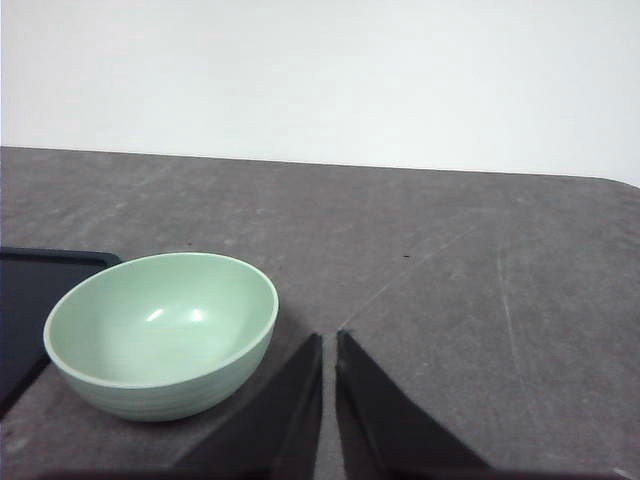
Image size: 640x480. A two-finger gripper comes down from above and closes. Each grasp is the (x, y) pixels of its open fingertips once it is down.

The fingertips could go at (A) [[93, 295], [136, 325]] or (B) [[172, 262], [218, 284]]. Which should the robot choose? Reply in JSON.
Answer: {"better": "A", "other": "finger_hits_object"}

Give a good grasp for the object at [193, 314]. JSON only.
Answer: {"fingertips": [[13, 368], [124, 346]]}

